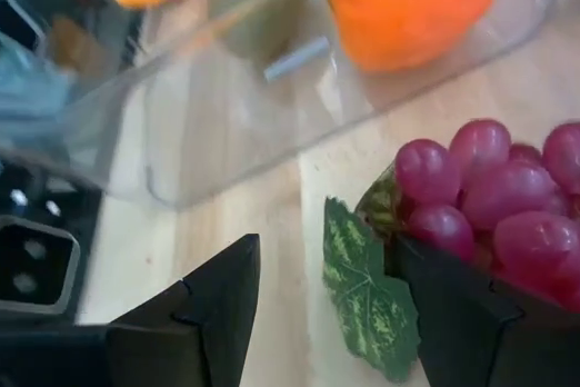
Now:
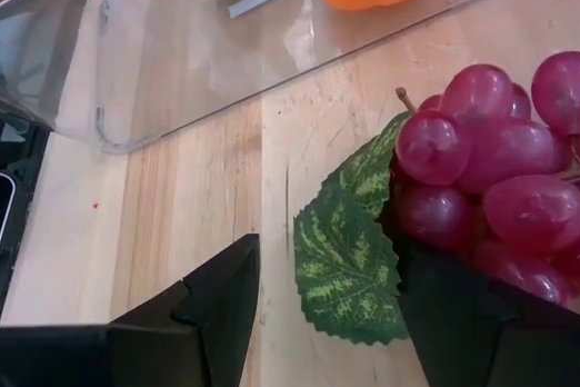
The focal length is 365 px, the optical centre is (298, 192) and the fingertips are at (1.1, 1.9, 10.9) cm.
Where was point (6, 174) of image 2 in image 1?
[68, 231]
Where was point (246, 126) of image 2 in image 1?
[285, 182]
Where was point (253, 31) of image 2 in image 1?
[289, 92]
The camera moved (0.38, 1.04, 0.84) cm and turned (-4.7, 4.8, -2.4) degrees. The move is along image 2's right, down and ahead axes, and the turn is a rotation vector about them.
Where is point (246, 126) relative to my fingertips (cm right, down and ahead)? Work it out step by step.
In image 1: (285, 182)
Lens distortion: small
With the camera's turn undone = (285, 182) rotated by (4.7, -4.8, 2.4) degrees = (255, 151)
Shift in y = 151 - 126 = 25 px
Pixels from centre = 151 - 192 = -41 px
Depth = (focal length × move down - pixels from centre × move ahead) / shift = (365 × 1.04 - (-41) × 0.84) / 25 = (379.6 - (-34.44)) / 25 = 414.04 / 25 = 16.6 cm
Right of the camera = (x - centre x) × depth / focal length = (246 - 298) × 16.6 / 365 = -2.4 cm
Down from the camera = (y - centre y) × depth / focal length = (126 - 192) × 16.6 / 365 = -3.0 cm
Offset = (right, down, depth) - fingertips = (-2.4, -3.0, 16.6) - (1.1, 1.9, 10.9) = (-3.5, -4.9, 5.7) cm
Is that point where the fingertips would close? no
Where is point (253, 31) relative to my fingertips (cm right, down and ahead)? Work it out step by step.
In image 1: (289, 92)
Lens distortion: small
With the camera's turn undone = (289, 92) rotated by (4.7, -4.8, 2.4) degrees = (263, 57)
Shift in y = 57 - 31 = 26 px
Pixels from centre = 57 - 192 = -135 px
Depth = (focal length × move down - pixels from centre × move ahead) / shift = (365 × 1.04 - (-135) × 0.84) / 26 = (379.6 - (-113.4)) / 26 = 493 / 26 = 19.0 cm
Right of the camera = (x - centre x) × depth / focal length = (253 - 298) × 19.0 / 365 = -2.3 cm
Down from the camera = (y - centre y) × depth / focal length = (31 - 192) × 19.0 / 365 = -8.4 cm
Offset = (right, down, depth) - fingertips = (-2.3, -8.4, 19.0) - (1.1, 1.9, 10.9) = (-3.4, -10.3, 8.1) cm
Is that point where the fingertips would close? no
